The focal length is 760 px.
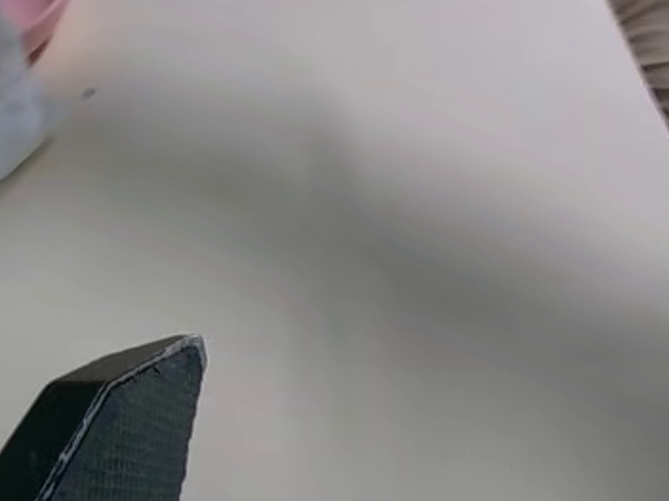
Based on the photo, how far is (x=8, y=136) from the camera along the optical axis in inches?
11.81

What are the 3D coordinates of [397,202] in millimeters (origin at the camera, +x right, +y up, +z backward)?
(23, 18, -282)

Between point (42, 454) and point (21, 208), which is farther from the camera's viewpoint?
point (21, 208)

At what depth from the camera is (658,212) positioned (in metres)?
0.282

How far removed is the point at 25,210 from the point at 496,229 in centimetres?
16.8

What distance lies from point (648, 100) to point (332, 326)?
0.671 ft

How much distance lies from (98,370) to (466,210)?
20.9 centimetres

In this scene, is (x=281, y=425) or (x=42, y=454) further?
(x=281, y=425)

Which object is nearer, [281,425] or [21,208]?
[281,425]

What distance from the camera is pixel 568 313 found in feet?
0.788

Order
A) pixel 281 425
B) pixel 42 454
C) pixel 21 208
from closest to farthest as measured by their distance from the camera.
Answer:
pixel 42 454
pixel 281 425
pixel 21 208

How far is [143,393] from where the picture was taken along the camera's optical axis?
0.082 metres

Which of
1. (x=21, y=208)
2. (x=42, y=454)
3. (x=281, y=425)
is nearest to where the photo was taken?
(x=42, y=454)

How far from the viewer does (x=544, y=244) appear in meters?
0.266

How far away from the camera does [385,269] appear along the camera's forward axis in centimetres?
25.5

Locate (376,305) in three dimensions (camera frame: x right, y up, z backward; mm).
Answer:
(14, -18, -242)

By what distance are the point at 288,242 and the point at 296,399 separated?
68mm

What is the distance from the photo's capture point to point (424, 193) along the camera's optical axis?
28.6cm

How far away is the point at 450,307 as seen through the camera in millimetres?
242

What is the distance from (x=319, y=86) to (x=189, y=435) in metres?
0.262

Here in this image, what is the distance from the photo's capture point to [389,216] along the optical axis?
0.276m

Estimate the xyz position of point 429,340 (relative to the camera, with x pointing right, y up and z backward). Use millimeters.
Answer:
(29, -28, -231)

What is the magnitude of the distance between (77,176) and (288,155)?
0.260 feet
